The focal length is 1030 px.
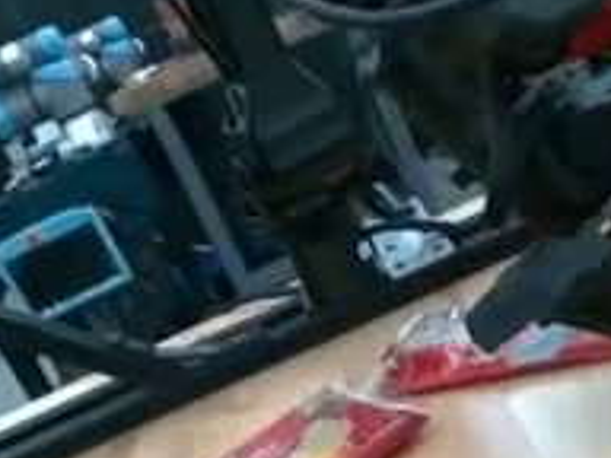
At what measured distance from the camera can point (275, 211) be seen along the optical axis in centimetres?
69.7

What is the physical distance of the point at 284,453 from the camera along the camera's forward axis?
53.4 cm

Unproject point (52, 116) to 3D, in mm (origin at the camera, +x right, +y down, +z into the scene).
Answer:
(-614, -268, 2668)

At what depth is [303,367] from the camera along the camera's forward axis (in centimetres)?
68.2

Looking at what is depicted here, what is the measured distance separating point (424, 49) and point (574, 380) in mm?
176

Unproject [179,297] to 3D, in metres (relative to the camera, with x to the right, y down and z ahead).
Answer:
(-0.316, 0.181, 2.692)

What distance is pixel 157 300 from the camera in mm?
2641

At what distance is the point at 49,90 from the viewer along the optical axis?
2.651 meters

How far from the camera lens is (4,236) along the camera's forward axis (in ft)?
8.356

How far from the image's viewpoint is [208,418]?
0.672 metres

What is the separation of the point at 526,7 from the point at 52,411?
502 millimetres

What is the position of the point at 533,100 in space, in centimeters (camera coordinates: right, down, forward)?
(10.1, -5.6, 46.0)

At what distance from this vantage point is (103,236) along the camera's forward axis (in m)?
2.483

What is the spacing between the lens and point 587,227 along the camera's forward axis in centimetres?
45.0
